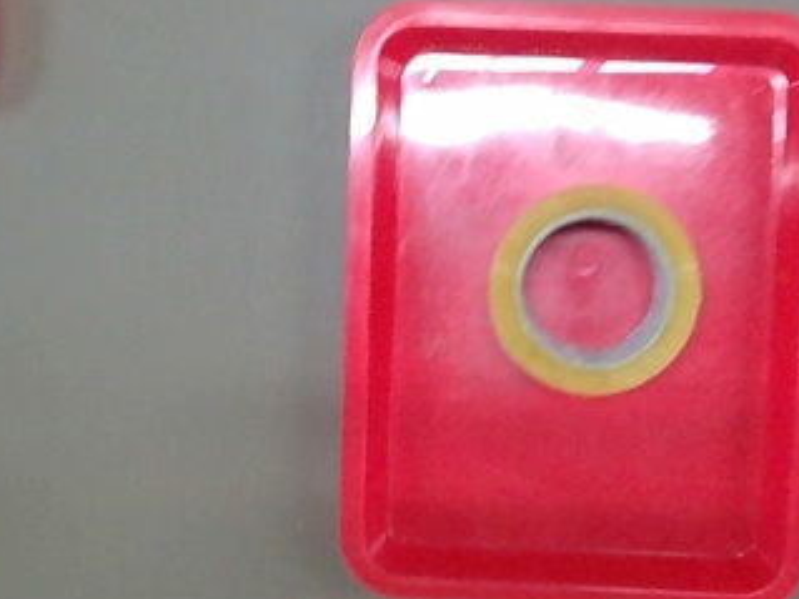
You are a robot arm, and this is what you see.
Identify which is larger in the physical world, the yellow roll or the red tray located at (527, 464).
The red tray.

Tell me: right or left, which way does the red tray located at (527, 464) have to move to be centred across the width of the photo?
Left.

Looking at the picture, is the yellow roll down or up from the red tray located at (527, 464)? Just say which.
Up.

